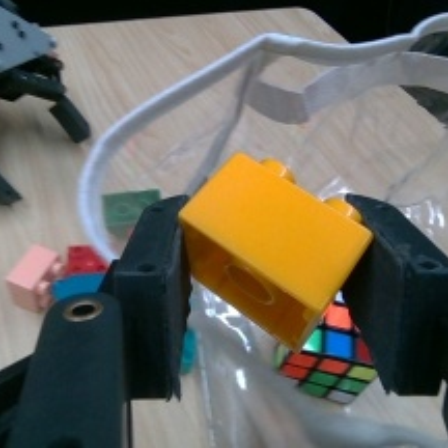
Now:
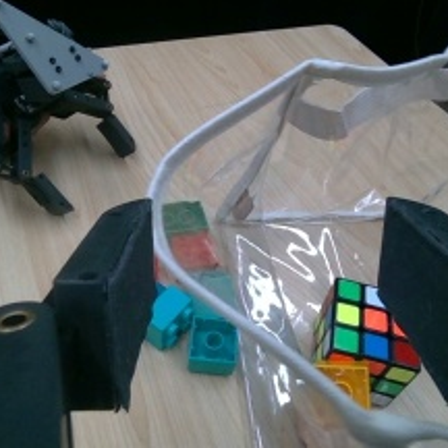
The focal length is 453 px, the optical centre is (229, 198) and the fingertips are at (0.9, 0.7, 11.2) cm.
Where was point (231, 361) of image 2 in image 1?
[189, 360]
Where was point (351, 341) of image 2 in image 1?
[314, 339]
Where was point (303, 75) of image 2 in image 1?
[259, 51]
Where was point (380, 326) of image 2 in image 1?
[343, 323]
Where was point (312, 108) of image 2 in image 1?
[271, 89]
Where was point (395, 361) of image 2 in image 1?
[356, 360]
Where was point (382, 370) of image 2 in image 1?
[345, 369]
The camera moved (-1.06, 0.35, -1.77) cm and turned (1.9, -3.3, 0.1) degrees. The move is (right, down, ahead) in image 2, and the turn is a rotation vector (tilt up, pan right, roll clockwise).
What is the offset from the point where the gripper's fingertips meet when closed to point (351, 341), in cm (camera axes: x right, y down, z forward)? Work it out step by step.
In image 1: (314, 339)
Lens distortion: small
Corrected for the turn = (314, 339) rotated by (-1.9, 3.3, -0.1) degrees = (343, 357)
Shift in y = 357 - 341 = 16 px
Pixels from centre = 357 - 198 = 159 px
Depth = (focal length × move down - pixels from centre × move ahead) / shift = (453 × 0.35 - 159 × (-1.77)) / 16 = (158.55 - (-281.43)) / 16 = 439.98 / 16 = 27.5 cm
Right of the camera = (x - centre x) × depth / focal length = (351 - 229) × 27.5 / 453 = 7.4 cm
Down from the camera = (y - centre y) × depth / focal length = (341 - 198) × 27.5 / 453 = 8.7 cm
From the fingertips = (right, down, depth) - fingertips = (7.4, 8.7, 27.5) - (0.9, 0.7, 11.2) = (6.5, 8.0, 16.3) cm
Between the fingers? no
